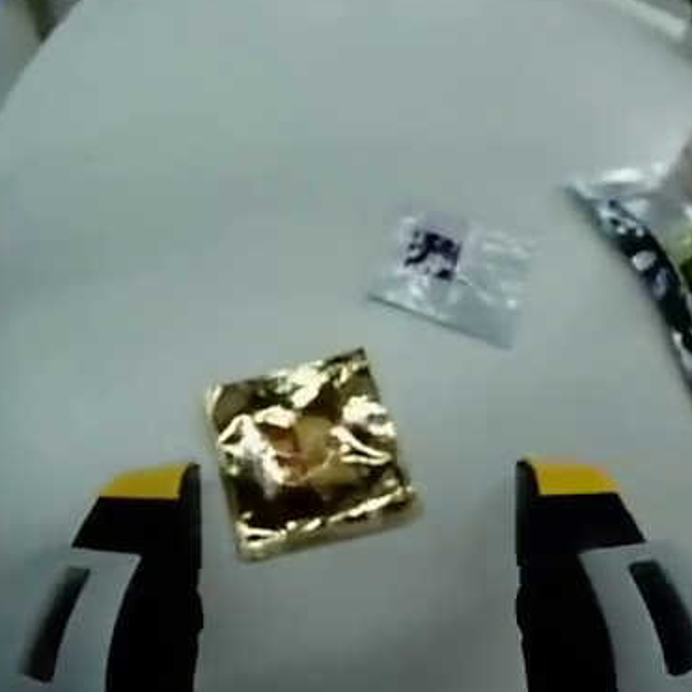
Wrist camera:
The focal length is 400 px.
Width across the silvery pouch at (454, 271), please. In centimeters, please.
Close to 6.2 cm.
